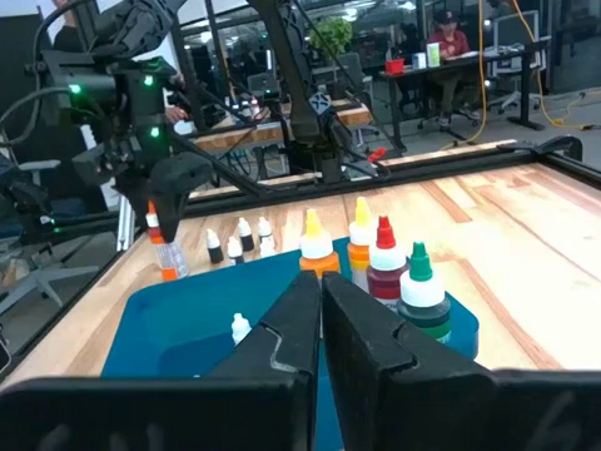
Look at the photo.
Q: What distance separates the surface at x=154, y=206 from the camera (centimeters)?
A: 48.5 centimetres
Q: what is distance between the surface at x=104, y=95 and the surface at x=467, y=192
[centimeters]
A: 53.9 centimetres
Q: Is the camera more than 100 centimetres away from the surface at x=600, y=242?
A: No
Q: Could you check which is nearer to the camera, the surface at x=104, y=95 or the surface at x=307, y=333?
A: The surface at x=307, y=333
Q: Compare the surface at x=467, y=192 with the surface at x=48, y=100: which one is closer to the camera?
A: The surface at x=48, y=100
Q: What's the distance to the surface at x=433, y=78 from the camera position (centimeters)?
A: 373.3 centimetres
